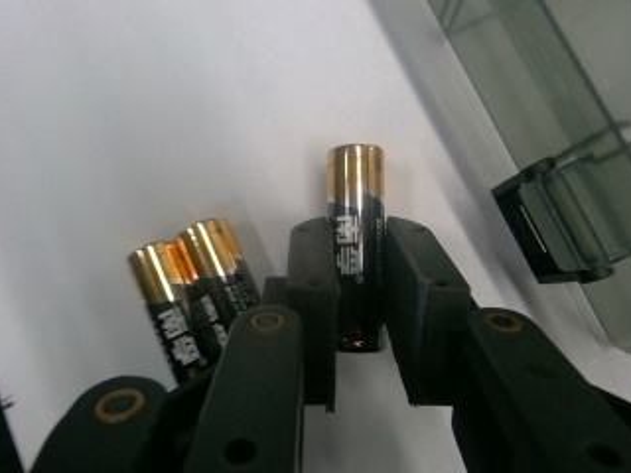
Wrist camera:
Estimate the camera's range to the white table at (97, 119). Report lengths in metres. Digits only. 0.125
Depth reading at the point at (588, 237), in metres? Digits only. 0.083
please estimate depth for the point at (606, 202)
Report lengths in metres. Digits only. 0.078
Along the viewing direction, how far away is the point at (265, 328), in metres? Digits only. 0.069
